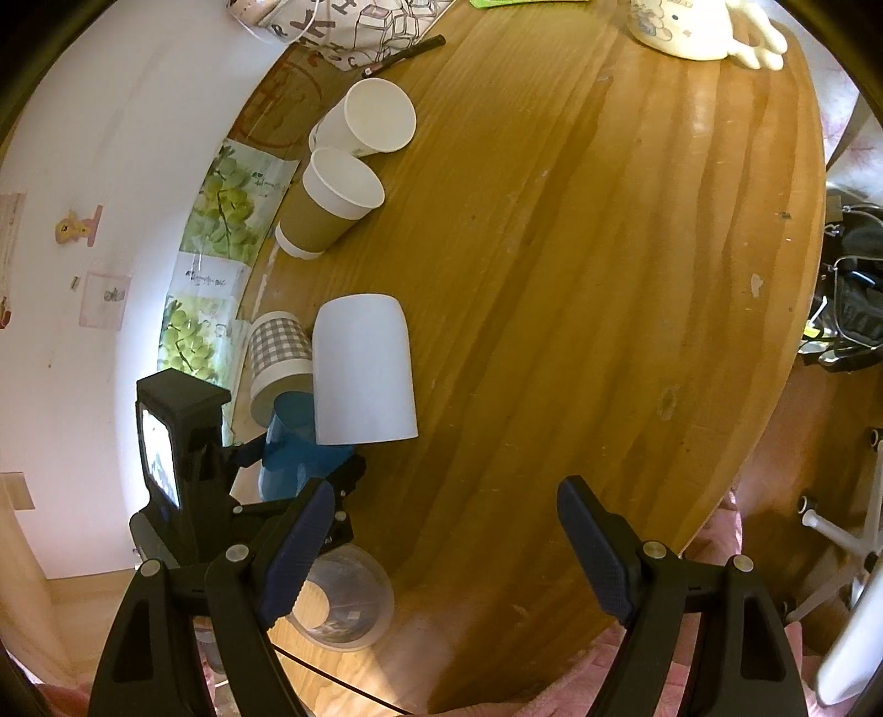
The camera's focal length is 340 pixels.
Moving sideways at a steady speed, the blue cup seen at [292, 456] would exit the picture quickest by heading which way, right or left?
left

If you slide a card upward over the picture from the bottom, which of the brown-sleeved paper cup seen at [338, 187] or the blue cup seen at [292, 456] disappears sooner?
the blue cup

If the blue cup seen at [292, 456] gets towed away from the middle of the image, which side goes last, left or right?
right

